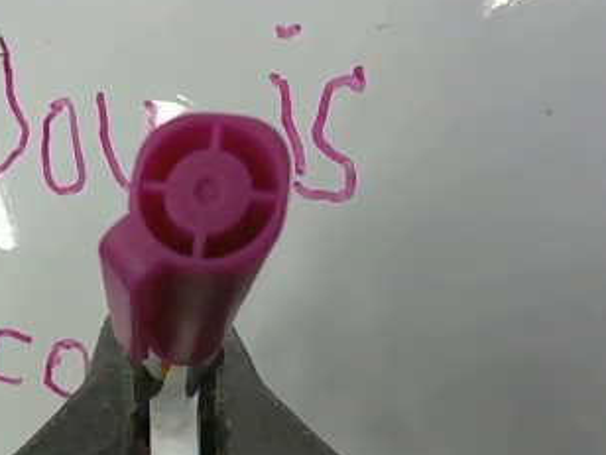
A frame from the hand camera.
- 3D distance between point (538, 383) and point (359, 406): 4.1 cm.
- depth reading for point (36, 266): 21.1 cm.
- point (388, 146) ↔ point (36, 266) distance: 10.4 cm.
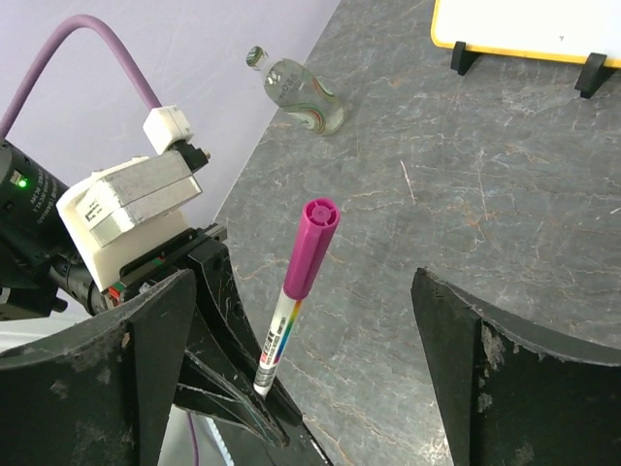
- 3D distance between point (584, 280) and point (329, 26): 61.9 cm.
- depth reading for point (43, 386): 6.0 cm.
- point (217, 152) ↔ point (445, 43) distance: 47.8 cm.
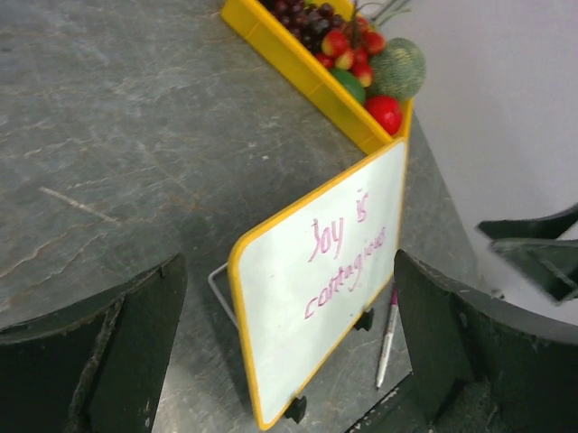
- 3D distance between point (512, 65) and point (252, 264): 75.3 cm.
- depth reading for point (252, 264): 24.3 cm.
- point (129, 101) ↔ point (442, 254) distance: 59.8 cm.
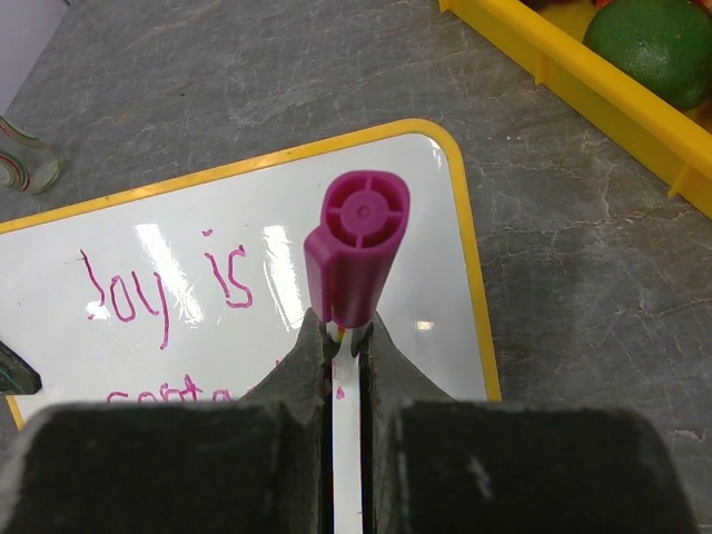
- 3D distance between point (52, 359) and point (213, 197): 15.5 cm.
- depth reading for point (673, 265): 25.3 cm.
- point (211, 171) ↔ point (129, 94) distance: 41.9 cm.
